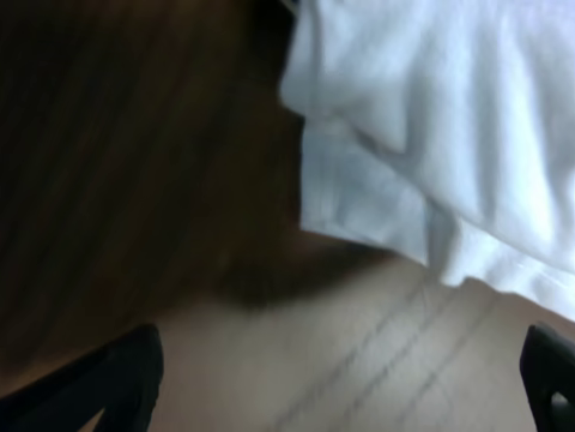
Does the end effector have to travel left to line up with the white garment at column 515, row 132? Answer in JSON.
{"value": false}
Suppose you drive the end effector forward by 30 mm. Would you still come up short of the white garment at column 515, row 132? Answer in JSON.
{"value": false}
